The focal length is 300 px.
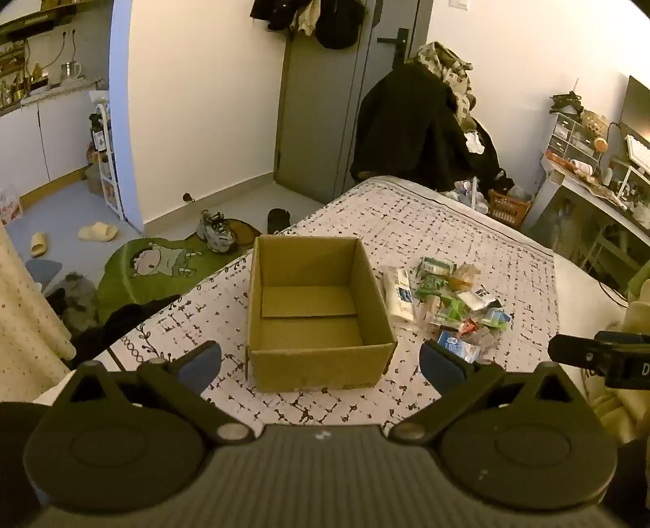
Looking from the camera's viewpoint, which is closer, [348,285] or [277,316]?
[277,316]

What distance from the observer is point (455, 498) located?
0.123 feet

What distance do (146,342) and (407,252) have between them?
0.501 meters

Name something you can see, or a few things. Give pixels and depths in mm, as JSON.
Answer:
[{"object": "cardboard box", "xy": [321, 309], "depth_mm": 454}]

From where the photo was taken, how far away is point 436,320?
427 mm

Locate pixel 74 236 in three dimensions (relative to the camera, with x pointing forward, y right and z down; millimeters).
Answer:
(1181, -1294, -182)

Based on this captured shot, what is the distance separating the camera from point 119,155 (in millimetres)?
1090

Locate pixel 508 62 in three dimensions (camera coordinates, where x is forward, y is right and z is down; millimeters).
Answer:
(833, 759, -851)

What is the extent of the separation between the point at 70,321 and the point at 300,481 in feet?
3.960

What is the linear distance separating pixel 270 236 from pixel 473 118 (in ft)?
3.514

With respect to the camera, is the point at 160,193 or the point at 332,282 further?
the point at 160,193

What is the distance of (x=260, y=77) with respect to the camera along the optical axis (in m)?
1.358

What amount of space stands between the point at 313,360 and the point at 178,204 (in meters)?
1.350

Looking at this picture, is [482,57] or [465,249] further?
[482,57]

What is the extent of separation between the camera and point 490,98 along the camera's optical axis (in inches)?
37.77

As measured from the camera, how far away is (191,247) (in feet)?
4.078

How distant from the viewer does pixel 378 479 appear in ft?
0.146

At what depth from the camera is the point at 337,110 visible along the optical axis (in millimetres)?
1414
